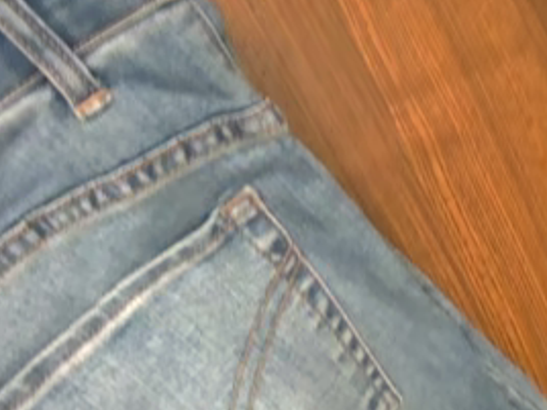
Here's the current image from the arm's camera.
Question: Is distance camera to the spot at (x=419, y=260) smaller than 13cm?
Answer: no

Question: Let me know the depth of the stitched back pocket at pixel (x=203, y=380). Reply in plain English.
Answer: Measured from the camera, the stitched back pocket at pixel (x=203, y=380) is 27.9cm away.

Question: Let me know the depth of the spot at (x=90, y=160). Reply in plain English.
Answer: Measured from the camera, the spot at (x=90, y=160) is 28.0cm away.

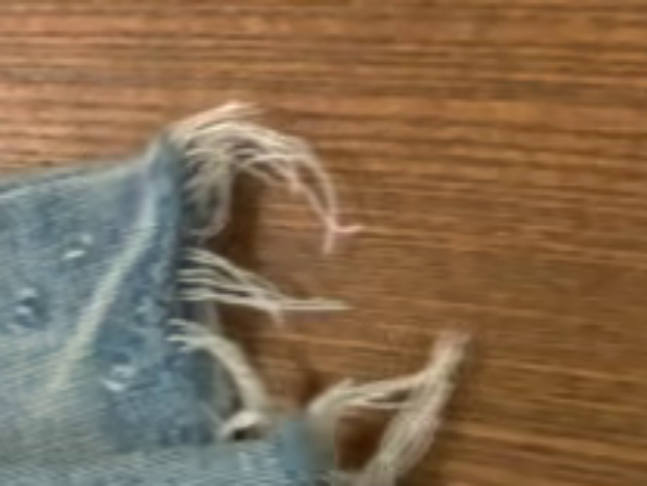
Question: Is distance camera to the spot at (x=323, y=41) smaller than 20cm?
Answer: yes

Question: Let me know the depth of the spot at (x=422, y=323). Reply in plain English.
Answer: Measured from the camera, the spot at (x=422, y=323) is 13.7cm away.

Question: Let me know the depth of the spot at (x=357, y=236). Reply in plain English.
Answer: Measured from the camera, the spot at (x=357, y=236) is 14.2cm away.

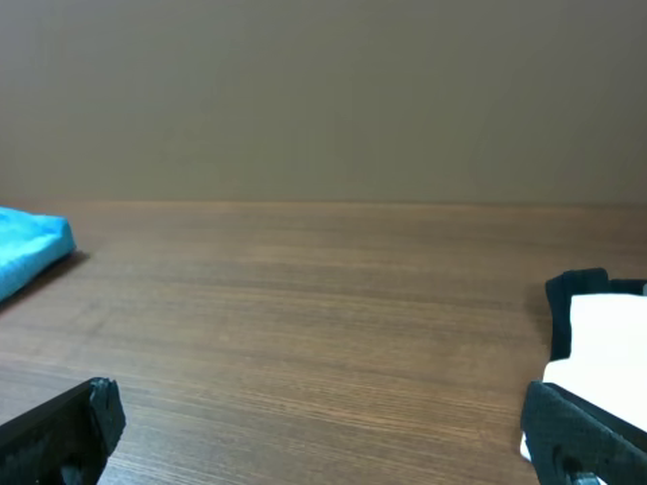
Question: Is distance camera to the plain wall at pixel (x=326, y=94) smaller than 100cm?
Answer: yes

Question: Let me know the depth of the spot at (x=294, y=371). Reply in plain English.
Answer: Measured from the camera, the spot at (x=294, y=371) is 35.6cm away.

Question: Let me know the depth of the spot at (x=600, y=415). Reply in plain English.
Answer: Measured from the camera, the spot at (x=600, y=415) is 7.4cm away.

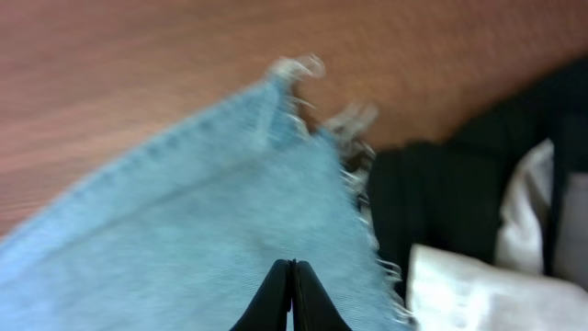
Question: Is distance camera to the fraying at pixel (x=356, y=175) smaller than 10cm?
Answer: no

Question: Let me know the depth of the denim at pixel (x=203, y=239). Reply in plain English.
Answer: Measured from the camera, the denim at pixel (x=203, y=239) is 18.0cm away.

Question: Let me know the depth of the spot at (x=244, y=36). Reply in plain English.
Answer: Measured from the camera, the spot at (x=244, y=36) is 18.2cm away.

